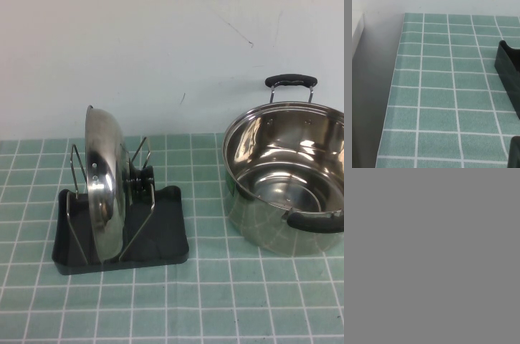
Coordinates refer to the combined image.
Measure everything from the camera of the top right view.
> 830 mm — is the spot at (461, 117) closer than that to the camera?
yep
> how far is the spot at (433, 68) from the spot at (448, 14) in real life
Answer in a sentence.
The estimated distance from the spot at (433, 68) to the spot at (448, 14) is 213 mm.
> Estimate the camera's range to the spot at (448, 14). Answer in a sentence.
The camera sees the spot at (448, 14) at a depth of 609 mm.
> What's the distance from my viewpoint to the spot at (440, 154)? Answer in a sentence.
The camera sees the spot at (440, 154) at a depth of 311 mm.
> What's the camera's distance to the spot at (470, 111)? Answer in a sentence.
The camera depth at the spot at (470, 111) is 371 mm.
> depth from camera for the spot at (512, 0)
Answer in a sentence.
The picture puts the spot at (512, 0) at a depth of 598 mm.
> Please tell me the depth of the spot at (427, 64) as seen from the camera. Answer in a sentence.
The spot at (427, 64) is at a depth of 452 mm.
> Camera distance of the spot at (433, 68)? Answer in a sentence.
The spot at (433, 68) has a depth from the camera of 442 mm.
